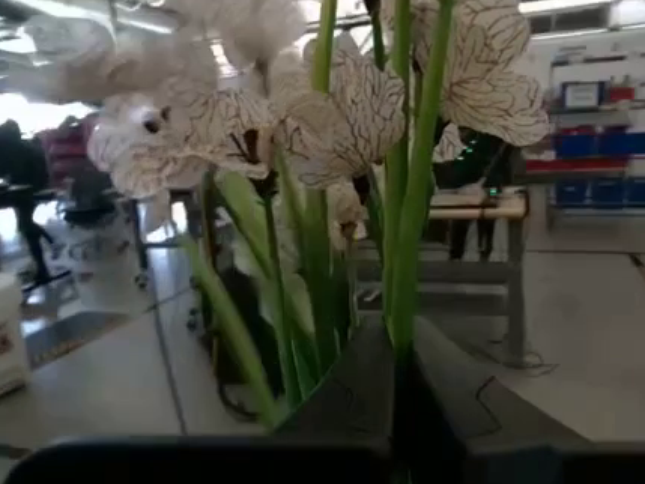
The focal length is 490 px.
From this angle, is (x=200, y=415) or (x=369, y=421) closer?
(x=369, y=421)

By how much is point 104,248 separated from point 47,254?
0.493 m

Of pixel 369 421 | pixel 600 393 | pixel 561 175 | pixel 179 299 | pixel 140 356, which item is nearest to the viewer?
pixel 369 421

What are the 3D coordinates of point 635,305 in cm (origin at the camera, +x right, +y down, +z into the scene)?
(214.8, 43.8, 320.4)

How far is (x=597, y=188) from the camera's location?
4.855 meters

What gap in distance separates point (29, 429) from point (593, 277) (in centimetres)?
395.3

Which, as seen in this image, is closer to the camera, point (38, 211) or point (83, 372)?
point (83, 372)

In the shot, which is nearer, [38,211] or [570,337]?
[570,337]

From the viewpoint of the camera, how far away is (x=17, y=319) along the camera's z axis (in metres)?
2.792

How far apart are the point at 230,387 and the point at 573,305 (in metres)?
2.392

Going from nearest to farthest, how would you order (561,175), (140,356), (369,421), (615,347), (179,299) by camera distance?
(369,421) < (615,347) < (140,356) < (179,299) < (561,175)

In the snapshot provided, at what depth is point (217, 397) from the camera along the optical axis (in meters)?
2.525

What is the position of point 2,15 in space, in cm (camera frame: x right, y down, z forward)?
(-318.3, -225.3, 505.4)

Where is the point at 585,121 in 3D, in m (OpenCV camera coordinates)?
(2.657, -1.222, 4.781)

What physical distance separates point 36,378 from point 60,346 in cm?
45.6

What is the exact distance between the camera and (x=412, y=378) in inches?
3.16

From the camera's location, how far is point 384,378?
0.240 ft

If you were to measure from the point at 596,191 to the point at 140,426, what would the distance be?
4.680m

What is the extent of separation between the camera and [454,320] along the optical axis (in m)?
3.151

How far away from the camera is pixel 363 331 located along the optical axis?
9.5cm

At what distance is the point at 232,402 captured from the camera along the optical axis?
7.932 ft

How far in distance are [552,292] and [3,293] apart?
3.572 meters

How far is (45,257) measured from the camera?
4476 millimetres
